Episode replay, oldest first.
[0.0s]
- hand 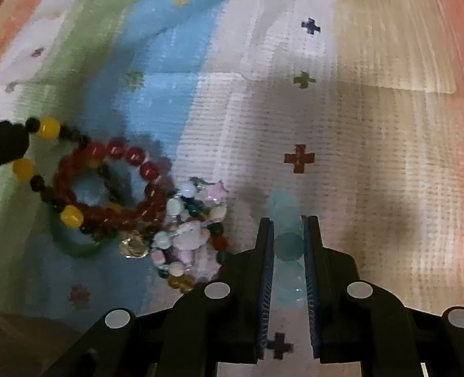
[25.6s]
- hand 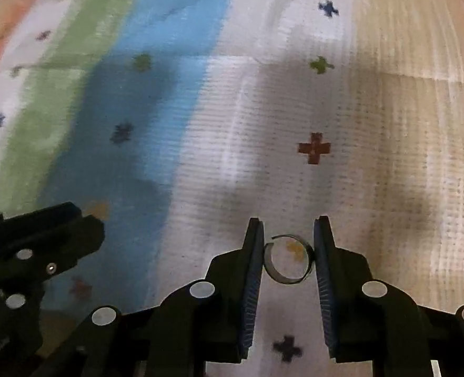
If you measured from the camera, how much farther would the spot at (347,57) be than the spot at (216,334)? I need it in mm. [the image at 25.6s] about 123 millimetres
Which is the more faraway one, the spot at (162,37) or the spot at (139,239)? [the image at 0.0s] the spot at (162,37)
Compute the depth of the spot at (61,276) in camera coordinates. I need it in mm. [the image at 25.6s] about 212 millimetres
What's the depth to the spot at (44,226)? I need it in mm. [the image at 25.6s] about 132 millimetres
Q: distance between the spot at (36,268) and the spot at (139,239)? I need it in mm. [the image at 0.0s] about 104 millimetres
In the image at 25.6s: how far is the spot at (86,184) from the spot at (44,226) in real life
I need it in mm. about 101 millimetres
